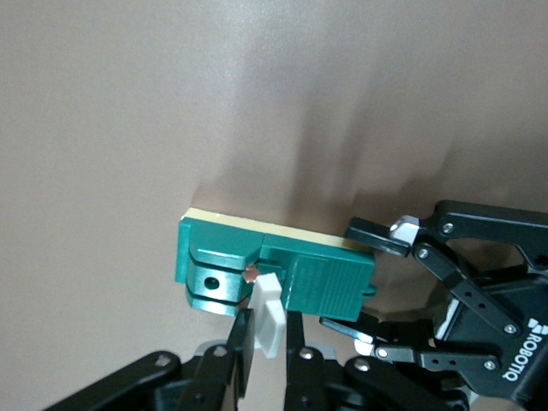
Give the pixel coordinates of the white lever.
x=267, y=315
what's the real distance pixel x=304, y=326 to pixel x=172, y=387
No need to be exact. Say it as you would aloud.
Seventeen centimetres.
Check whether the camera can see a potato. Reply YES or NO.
NO.
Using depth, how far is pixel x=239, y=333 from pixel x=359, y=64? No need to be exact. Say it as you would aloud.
Fifteen centimetres.
